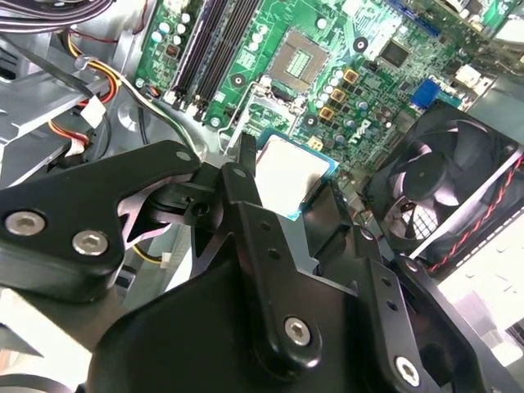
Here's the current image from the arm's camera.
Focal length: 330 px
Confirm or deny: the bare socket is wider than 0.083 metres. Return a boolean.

false

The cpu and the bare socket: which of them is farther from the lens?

bare socket

